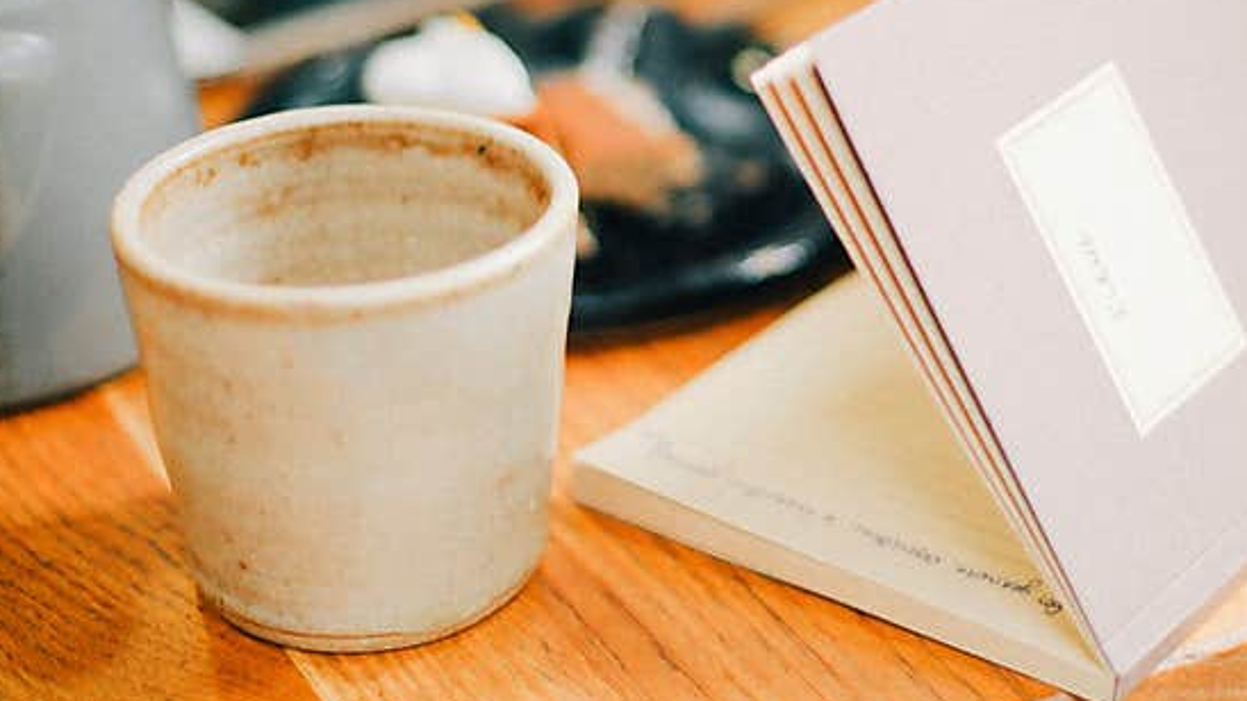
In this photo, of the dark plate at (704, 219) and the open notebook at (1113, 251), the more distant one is the dark plate.
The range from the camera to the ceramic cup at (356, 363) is 49cm.
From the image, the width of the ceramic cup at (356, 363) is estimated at 7cm.
